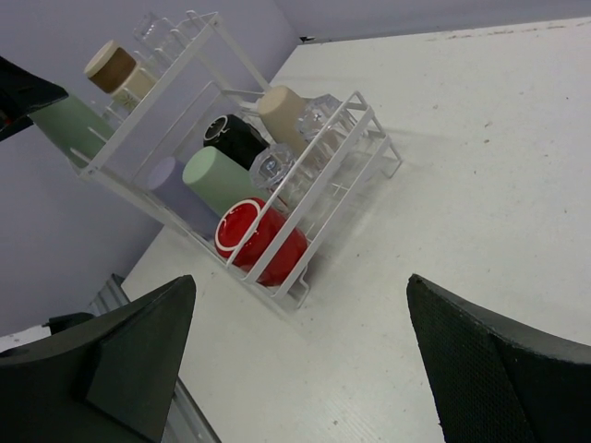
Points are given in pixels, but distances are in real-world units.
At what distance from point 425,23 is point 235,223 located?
1.709 ft

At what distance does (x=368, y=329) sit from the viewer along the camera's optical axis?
41.2 cm

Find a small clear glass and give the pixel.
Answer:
[272, 167]

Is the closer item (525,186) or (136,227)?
(525,186)

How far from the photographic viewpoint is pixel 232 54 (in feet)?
2.73

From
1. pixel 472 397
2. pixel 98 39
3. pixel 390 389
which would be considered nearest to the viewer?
pixel 472 397

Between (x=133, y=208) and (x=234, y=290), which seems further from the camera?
(x=133, y=208)

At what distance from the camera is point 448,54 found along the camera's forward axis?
1.854 feet

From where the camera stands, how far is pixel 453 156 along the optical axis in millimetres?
465

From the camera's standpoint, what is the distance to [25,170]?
654 millimetres

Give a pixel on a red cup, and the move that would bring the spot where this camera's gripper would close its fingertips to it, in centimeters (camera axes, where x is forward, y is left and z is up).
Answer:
(263, 235), offset (26.1, 4.3, 0.8)

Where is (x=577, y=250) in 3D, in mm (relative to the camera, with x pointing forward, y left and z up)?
(334, -256, -22)

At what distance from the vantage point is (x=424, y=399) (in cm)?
34.5

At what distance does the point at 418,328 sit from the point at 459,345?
0.117ft

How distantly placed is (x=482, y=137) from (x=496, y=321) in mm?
426

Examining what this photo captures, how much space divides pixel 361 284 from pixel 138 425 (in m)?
0.37

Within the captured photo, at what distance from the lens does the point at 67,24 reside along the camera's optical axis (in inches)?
24.74

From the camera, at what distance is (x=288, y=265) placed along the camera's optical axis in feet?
1.46

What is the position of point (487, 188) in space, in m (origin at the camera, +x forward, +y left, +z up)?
(0.416, -0.213, 0.044)
